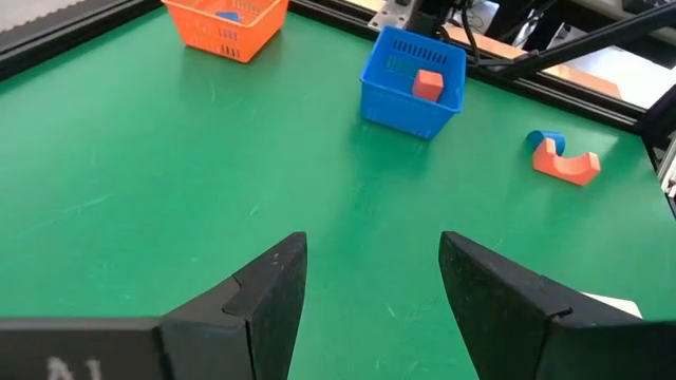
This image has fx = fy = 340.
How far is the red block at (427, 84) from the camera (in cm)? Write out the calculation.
Real size: about 3.4 cm
Edge pixels: (415, 82), (442, 88)
Size in the image = sqrt((442 - 415)^2 + (88 - 82)^2) = 28 px
Depth = focal length * real size / size in the image = 340 * 3.4 / 28 = 41.3 cm
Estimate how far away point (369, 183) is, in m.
0.345
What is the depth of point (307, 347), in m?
0.234
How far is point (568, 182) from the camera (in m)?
0.401
